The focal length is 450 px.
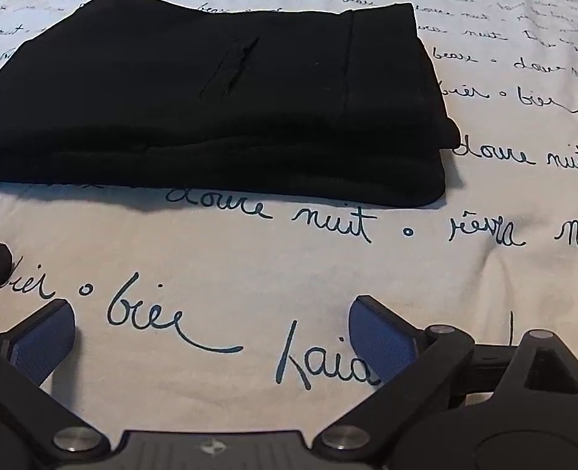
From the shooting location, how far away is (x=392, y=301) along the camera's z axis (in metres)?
0.156

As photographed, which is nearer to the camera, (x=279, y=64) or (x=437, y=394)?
(x=437, y=394)

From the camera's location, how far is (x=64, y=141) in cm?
18.3

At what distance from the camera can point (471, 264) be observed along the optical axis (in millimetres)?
165

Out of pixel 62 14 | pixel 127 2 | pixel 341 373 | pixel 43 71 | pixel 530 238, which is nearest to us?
pixel 341 373

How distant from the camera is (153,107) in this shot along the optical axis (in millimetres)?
195

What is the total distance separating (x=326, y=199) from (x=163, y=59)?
12.7 centimetres

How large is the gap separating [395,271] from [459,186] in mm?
62

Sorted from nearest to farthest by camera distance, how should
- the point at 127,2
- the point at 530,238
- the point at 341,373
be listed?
1. the point at 341,373
2. the point at 530,238
3. the point at 127,2

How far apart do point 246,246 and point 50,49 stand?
0.198 m

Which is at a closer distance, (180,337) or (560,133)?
(180,337)

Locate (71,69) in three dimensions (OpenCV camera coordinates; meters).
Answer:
(-0.123, -0.095, 0.228)

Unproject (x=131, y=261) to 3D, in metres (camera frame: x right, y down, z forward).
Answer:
(-0.059, 0.011, 0.167)

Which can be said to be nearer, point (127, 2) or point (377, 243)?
point (377, 243)

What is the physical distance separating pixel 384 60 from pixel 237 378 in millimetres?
175

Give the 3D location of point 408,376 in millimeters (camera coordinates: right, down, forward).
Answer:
(22, 26, 79)

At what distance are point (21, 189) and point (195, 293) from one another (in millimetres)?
113

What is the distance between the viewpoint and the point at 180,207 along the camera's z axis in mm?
188

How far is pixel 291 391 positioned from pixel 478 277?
0.081m

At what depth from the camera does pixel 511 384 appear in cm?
7.4

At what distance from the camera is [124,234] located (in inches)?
6.97

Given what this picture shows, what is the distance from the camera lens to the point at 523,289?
0.510 ft

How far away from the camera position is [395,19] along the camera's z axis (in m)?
0.252
